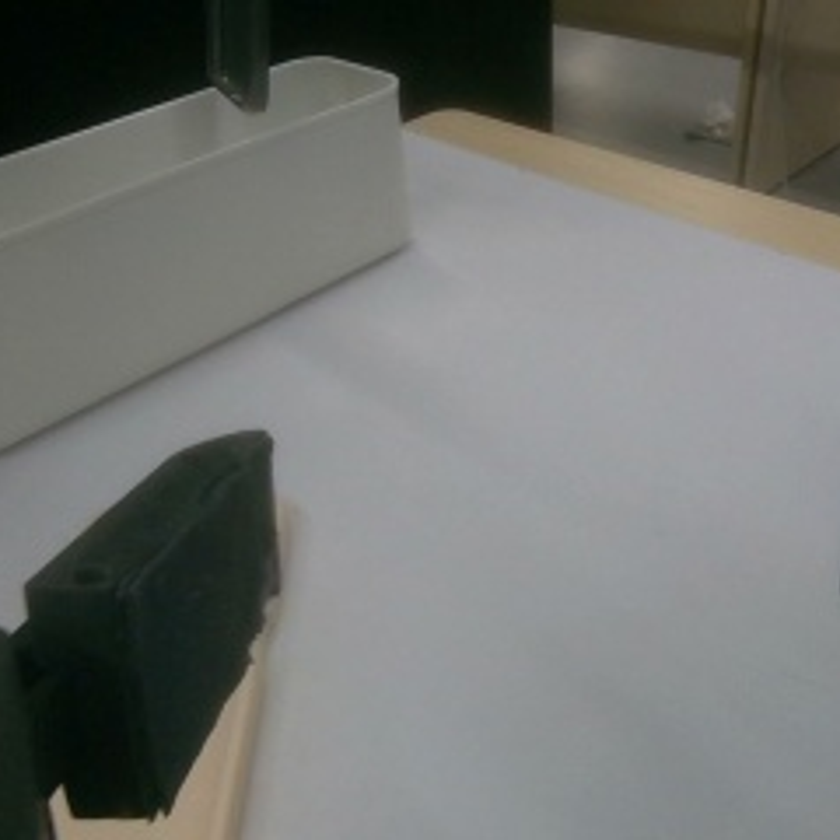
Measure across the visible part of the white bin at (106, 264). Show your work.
Real size ~ 13.1 cm
Edges: (71, 133), (192, 350)
Size in the image = sqrt((192 - 71)**2 + (350 - 133)**2) = 248 px
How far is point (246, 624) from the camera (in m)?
0.085
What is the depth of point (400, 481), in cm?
31.3
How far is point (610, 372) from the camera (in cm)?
35.3
